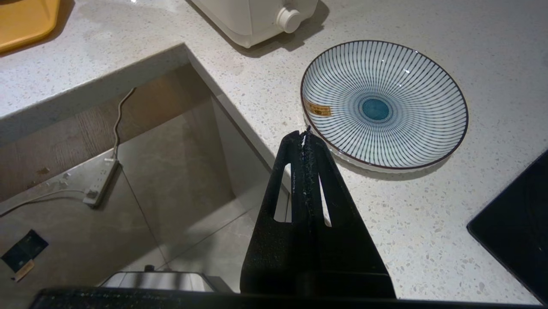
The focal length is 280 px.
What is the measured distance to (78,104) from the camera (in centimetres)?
36.4

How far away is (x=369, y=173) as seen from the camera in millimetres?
288

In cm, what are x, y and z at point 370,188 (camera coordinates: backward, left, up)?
(-27.8, -9.5, -3.1)

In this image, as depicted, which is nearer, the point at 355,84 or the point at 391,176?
the point at 391,176

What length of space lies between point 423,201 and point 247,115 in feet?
0.687

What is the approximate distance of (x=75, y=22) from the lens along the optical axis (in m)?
0.403

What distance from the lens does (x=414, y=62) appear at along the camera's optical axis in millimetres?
335

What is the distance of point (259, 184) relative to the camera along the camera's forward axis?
61.9 centimetres

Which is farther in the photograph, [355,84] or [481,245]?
[355,84]

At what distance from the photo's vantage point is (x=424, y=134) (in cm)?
30.1

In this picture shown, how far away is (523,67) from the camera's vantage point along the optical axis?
1.199ft

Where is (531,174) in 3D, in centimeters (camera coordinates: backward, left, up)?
(-28.2, -26.3, -1.8)

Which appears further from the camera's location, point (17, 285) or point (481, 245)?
point (17, 285)

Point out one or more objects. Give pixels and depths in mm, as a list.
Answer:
- striped plate [411,141]: 299 mm

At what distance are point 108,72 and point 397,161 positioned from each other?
0.370m

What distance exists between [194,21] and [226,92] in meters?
0.150

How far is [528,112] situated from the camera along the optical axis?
0.326 m

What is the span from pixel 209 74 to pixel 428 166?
10.88 inches
